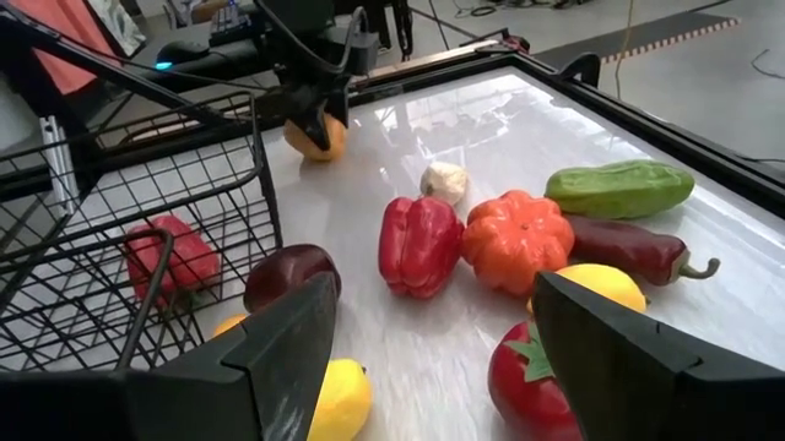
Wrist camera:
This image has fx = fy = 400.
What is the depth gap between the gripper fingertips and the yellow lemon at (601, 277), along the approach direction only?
~0.14 m
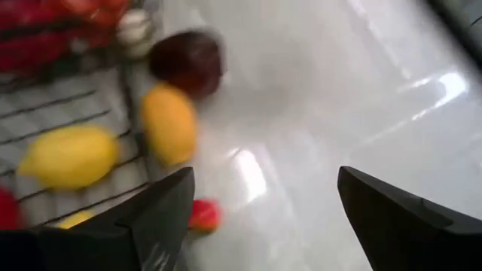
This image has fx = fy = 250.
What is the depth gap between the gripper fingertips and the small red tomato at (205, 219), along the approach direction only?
~0.08 m
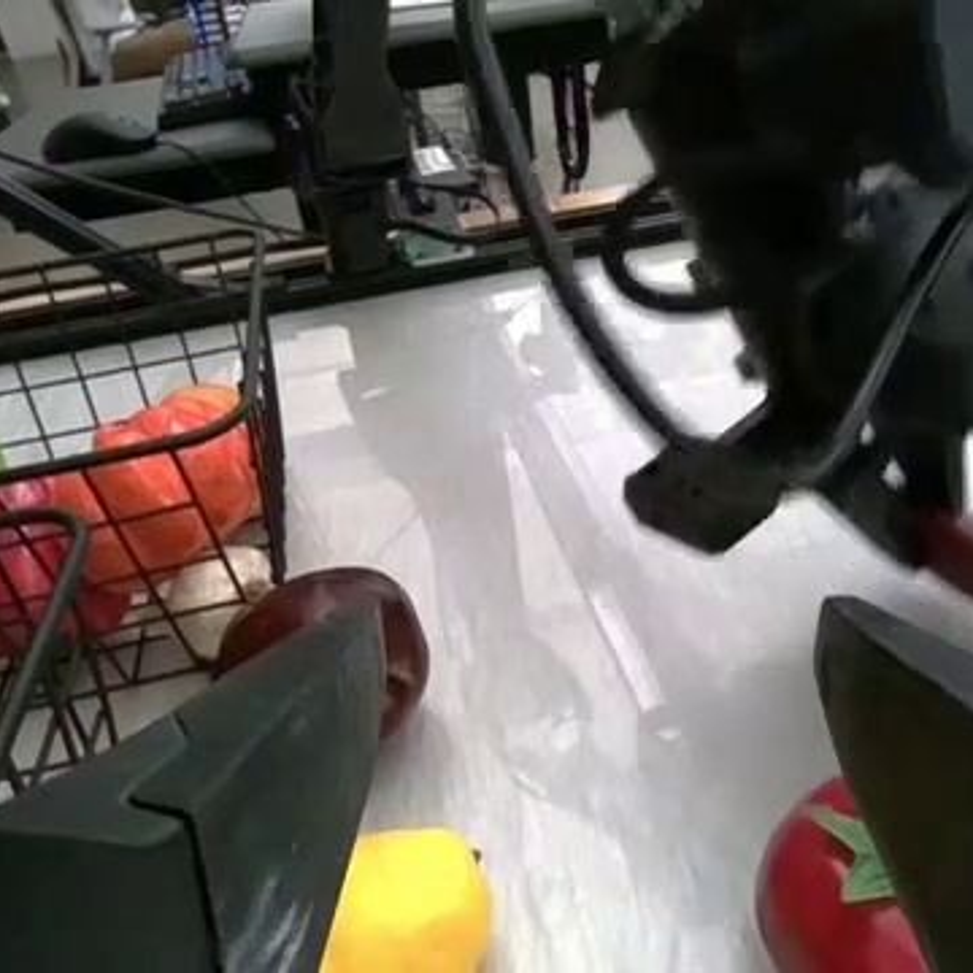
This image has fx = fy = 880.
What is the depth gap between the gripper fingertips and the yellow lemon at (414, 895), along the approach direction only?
~0.08 m
